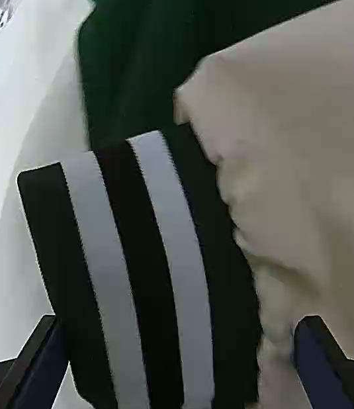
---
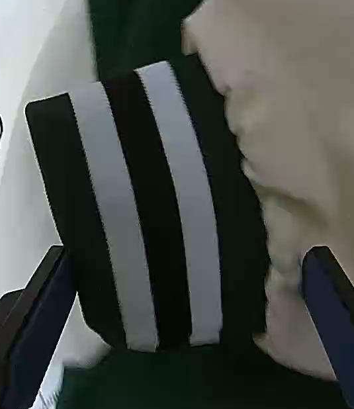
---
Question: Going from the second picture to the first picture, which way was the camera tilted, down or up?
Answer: Up

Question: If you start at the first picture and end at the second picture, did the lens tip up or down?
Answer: Down

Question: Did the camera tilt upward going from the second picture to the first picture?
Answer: Yes

